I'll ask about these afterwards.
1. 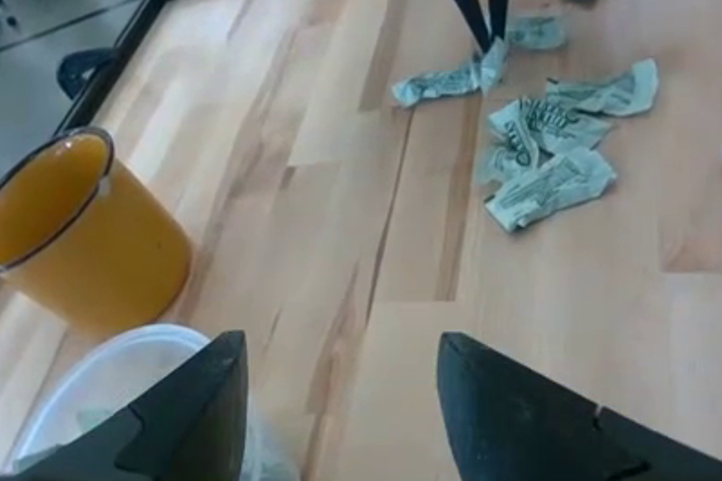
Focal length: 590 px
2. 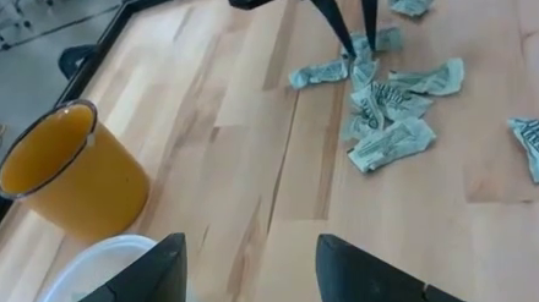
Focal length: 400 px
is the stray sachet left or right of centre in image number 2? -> right
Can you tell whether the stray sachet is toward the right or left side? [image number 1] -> right
